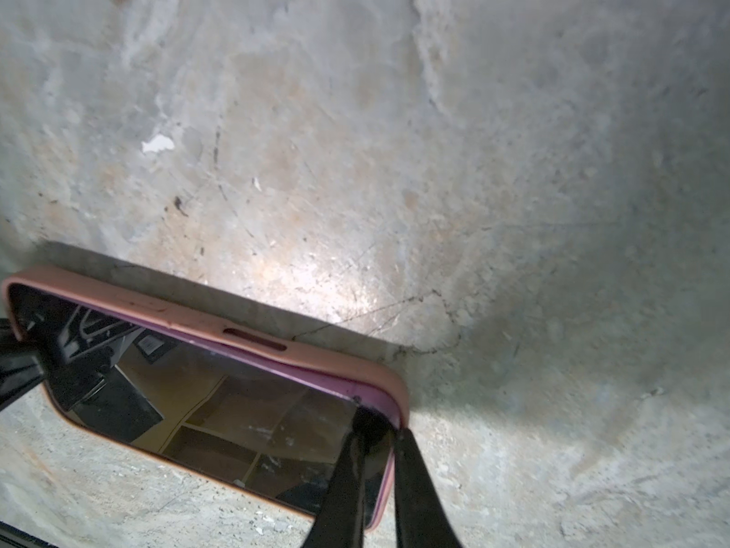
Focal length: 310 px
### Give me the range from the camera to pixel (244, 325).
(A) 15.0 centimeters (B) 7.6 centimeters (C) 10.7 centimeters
C

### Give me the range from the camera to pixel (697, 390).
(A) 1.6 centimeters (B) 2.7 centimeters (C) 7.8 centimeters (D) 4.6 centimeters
C

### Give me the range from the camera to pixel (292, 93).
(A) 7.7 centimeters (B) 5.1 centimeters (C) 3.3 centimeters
A

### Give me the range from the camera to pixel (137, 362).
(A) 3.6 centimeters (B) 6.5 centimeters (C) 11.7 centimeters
C

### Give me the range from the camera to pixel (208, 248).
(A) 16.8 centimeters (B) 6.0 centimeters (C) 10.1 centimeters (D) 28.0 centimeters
C

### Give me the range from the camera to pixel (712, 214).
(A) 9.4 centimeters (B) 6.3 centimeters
B

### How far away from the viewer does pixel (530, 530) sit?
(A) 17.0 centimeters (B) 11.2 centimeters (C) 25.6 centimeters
B

